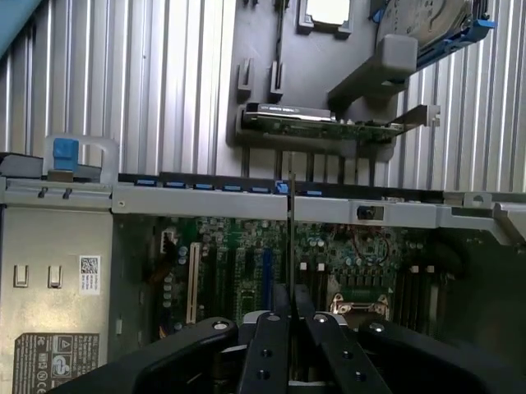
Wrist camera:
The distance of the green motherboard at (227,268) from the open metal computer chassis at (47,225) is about 7.9 in.
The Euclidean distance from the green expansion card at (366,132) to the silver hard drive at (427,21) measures 4.4 in.
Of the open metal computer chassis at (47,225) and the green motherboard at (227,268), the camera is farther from the green motherboard.
